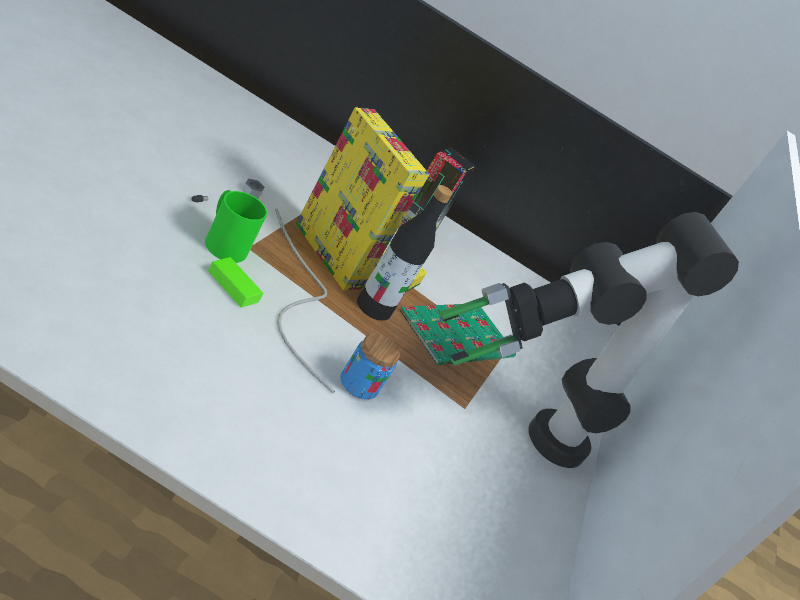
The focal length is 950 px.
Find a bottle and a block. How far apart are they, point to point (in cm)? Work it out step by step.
Bottle: pixel (402, 260), depth ≈ 178.8 cm
Block: pixel (235, 282), depth ≈ 171.3 cm
Difference across the image ≈ 30.3 cm
Depth difference = 178.8 − 171.3 = 7.5 cm
Distance = √(difference across the image² + depth difference²) = √(30.3² + 7.5²) = 31.2 cm
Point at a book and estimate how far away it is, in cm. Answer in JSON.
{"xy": [452, 332], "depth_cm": 194.6}
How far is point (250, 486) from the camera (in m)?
1.42
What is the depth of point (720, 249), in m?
1.50
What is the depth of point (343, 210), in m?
1.88
